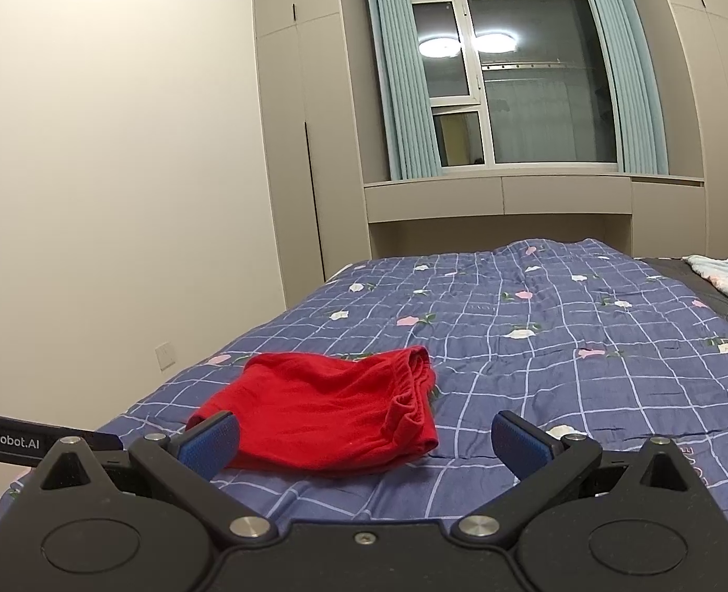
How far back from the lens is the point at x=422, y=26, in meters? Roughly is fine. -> 2.1
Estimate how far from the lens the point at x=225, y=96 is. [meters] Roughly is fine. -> 1.7
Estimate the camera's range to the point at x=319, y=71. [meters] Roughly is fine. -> 1.8
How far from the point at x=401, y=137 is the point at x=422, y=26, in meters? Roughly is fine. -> 0.9
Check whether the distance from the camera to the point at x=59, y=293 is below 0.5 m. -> Nope
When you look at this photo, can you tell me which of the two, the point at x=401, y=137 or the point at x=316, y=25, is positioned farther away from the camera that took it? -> point at x=401, y=137
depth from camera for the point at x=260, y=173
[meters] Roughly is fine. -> 2.0
